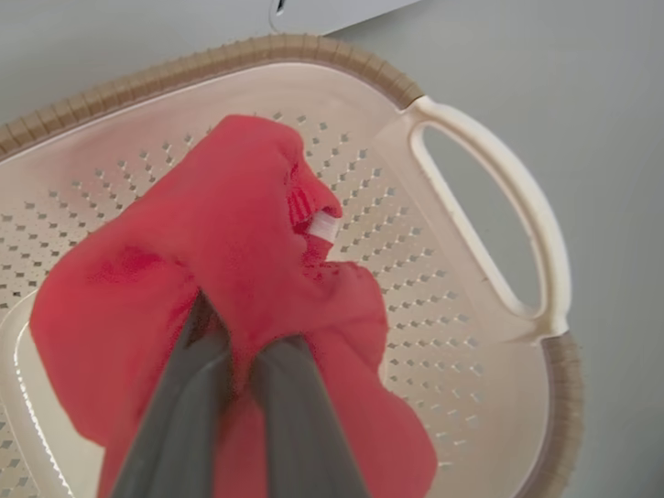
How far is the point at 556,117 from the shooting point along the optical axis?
1.402ft

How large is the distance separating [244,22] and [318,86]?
0.088 m

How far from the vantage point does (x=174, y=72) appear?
0.193 metres

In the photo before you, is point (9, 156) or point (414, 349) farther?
point (414, 349)

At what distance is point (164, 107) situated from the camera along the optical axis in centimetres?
20.6

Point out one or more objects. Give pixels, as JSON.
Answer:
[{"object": "white tag", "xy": [321, 226]}]

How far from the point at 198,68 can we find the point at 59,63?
103 mm

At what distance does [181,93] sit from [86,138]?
0.050 m

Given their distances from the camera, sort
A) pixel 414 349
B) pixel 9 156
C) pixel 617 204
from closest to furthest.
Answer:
pixel 9 156 → pixel 414 349 → pixel 617 204

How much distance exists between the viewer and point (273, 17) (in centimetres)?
29.1

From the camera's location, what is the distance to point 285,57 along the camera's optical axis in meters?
0.214

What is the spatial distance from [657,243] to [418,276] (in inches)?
10.23

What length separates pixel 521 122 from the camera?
41.8 cm

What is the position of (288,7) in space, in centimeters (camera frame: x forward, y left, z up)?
(29.0, 2.8, 15.6)

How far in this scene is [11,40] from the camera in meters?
0.199

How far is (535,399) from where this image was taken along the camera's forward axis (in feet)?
0.744

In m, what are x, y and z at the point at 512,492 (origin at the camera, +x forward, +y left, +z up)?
(0.201, -0.074, -0.102)

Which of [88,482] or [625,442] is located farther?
[625,442]
